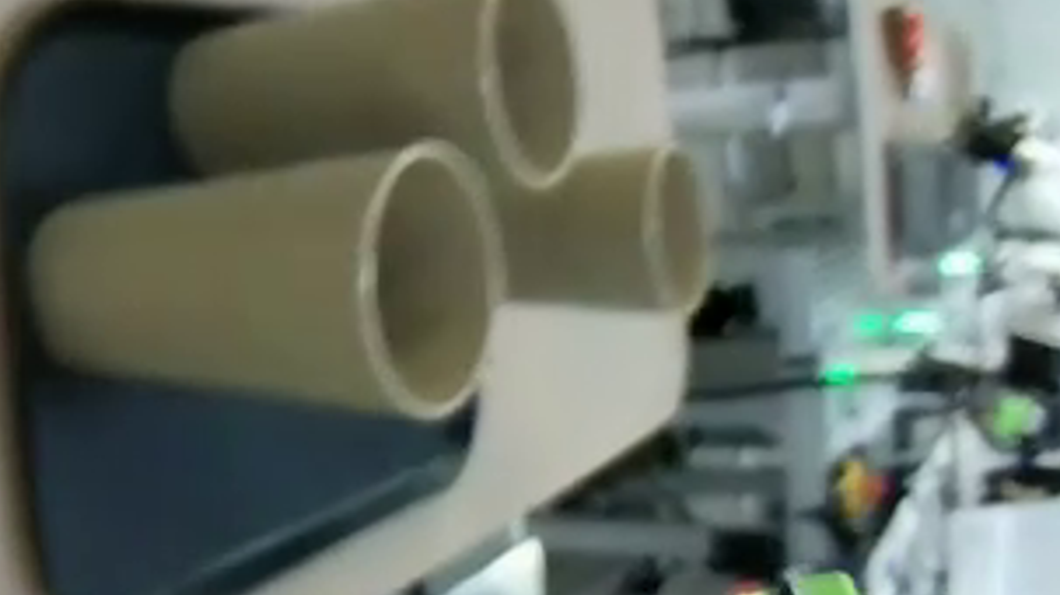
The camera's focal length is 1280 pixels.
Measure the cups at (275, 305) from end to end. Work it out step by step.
Real size ~ 16.7 cm
Edge pixels: (46, 344), (501, 267)
Size in the image = sqrt((501 - 46)**2 + (344 - 267)**2) = 461 px
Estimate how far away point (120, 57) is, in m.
0.52
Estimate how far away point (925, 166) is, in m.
2.25
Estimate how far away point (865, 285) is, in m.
2.55
